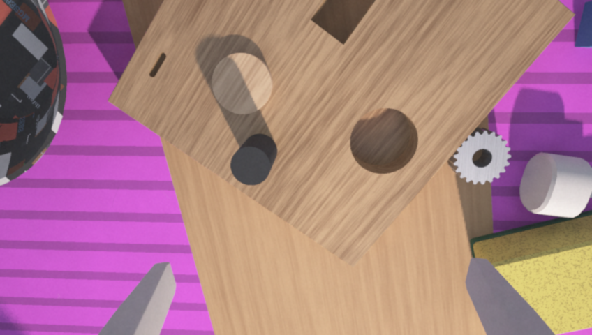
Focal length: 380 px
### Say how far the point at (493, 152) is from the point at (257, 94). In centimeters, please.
16.0 centimeters

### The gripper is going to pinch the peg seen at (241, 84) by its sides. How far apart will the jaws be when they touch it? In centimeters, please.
3.7 centimeters

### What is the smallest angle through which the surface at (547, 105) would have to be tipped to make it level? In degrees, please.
0 deg

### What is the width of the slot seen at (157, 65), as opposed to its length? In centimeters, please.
0.4 centimeters

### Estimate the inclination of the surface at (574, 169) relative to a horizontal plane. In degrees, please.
44 deg

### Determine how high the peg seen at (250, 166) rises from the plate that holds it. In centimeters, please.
3.7 centimeters

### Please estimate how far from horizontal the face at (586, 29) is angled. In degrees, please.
90 deg

